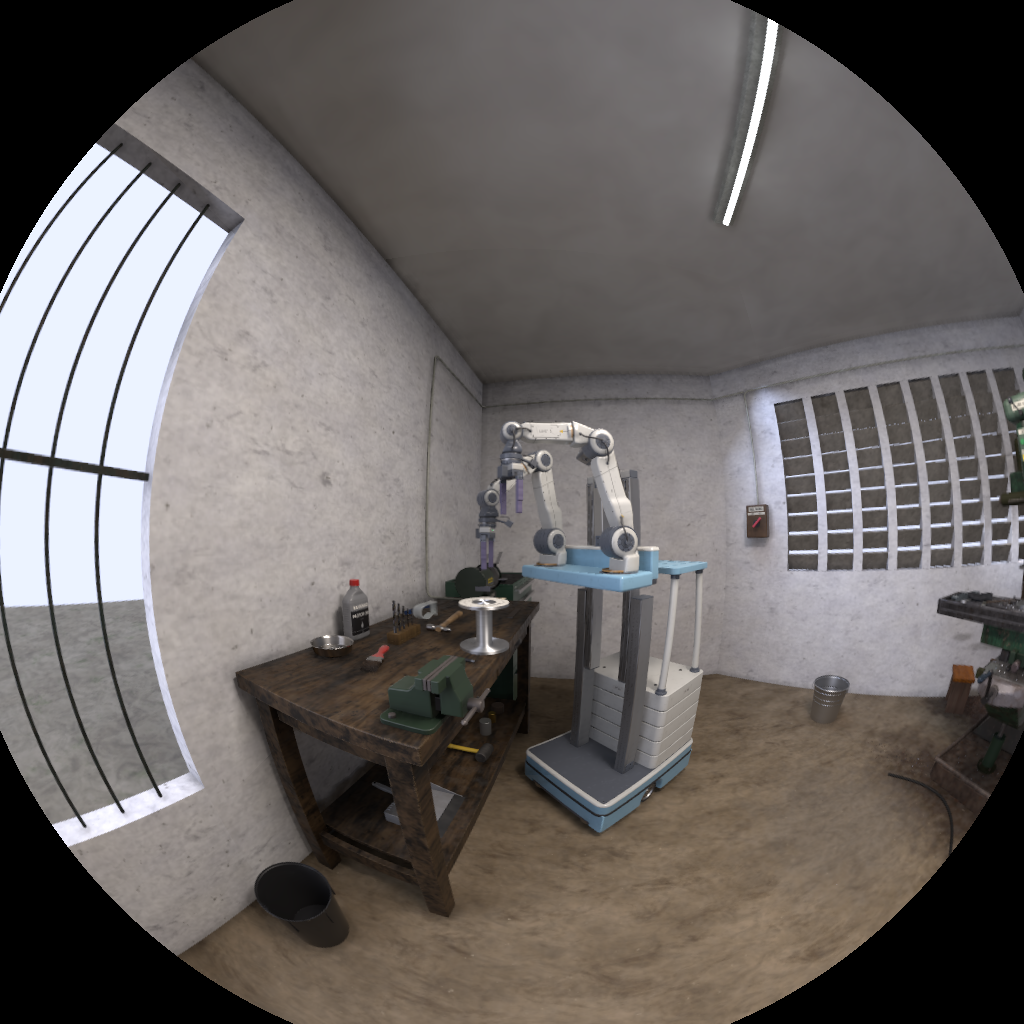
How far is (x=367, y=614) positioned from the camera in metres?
1.172

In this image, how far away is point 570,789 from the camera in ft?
3.438

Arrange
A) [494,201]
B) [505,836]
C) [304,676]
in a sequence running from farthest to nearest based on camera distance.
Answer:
[494,201], [505,836], [304,676]

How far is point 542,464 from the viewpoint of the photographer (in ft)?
4.347

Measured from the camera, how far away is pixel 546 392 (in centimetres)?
288.3

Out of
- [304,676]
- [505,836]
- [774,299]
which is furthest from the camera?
[774,299]

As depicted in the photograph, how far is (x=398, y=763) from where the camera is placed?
54.1cm

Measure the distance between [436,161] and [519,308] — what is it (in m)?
1.152

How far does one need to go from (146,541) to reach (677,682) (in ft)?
6.221

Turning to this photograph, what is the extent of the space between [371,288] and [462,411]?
1.321 metres

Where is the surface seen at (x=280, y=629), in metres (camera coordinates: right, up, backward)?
(-0.750, -0.381, -0.861)

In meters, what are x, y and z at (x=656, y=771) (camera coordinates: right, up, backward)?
(0.633, -1.137, -1.065)

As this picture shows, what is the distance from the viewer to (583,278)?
1.547m

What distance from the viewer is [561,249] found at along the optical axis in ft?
4.354

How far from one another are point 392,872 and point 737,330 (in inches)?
132.71

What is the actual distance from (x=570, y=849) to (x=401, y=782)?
0.935 meters

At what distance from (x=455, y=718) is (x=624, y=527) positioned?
73.0 centimetres

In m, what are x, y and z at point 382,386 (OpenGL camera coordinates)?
(-0.628, 0.609, -1.468)

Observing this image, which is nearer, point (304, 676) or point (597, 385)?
point (304, 676)

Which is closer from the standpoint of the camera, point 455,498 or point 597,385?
point 455,498

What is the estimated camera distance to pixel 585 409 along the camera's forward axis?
110.00 inches

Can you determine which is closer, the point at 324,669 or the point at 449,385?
the point at 324,669

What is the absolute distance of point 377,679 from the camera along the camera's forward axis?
2.576ft
